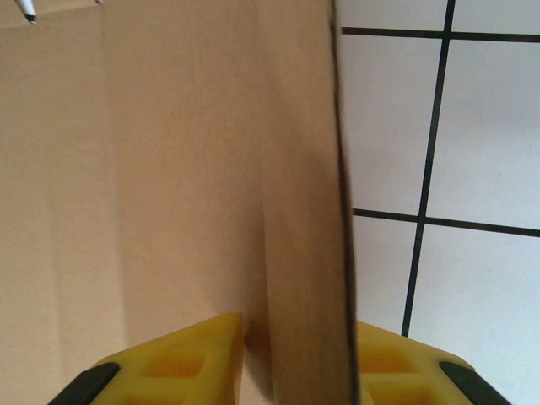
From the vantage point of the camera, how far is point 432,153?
182mm

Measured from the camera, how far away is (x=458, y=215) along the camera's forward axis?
181 mm

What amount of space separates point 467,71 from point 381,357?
0.170 meters

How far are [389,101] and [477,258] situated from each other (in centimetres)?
9.9

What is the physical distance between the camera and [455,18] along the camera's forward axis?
176 mm

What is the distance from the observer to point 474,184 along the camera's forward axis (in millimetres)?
179

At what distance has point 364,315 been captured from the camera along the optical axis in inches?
7.57

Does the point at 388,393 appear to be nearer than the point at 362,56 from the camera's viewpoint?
Yes

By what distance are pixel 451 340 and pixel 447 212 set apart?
72 millimetres

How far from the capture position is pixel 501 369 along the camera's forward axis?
0.598 ft

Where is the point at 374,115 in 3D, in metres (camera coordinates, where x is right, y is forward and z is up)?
(0.058, 0.185, 0.051)

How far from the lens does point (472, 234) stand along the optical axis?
7.12 inches

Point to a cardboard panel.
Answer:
[169, 169]

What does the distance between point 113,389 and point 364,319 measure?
0.533 ft

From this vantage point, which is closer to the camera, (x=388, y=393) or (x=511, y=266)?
(x=388, y=393)

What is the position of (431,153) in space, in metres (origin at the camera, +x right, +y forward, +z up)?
(0.089, 0.182, 0.029)

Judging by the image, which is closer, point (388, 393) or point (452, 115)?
point (388, 393)

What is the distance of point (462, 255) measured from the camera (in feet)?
0.598
